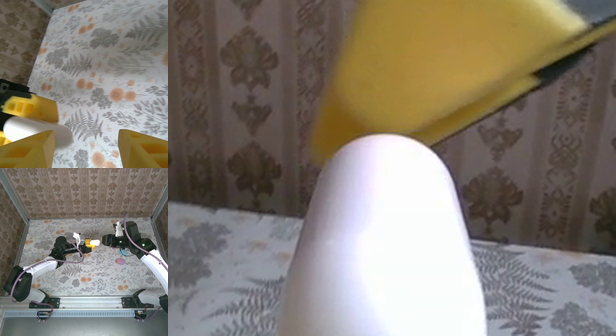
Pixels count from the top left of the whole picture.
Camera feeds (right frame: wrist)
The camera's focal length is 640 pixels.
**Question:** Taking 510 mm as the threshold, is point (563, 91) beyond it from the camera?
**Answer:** yep

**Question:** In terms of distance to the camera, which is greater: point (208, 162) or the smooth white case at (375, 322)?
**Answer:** Probably point (208, 162).

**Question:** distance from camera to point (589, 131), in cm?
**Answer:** 67.6 cm from the camera.

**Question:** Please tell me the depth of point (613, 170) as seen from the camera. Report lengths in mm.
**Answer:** It's about 689 mm away.

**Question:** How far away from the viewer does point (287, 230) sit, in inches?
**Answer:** About 26.6 in from the camera.

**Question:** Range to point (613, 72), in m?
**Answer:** Depth: 0.648 m.

